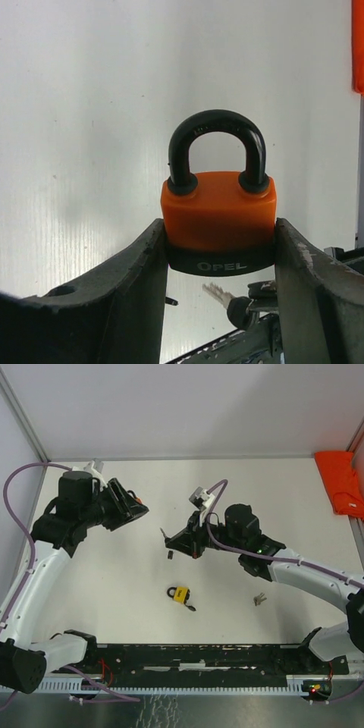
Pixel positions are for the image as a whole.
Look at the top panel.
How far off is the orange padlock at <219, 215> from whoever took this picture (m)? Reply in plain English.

In camera coordinates, the orange padlock at <219, 215> has a depth of 0.120 meters.

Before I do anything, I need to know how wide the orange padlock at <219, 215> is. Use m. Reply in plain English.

The width of the orange padlock at <219, 215> is 0.043 meters.

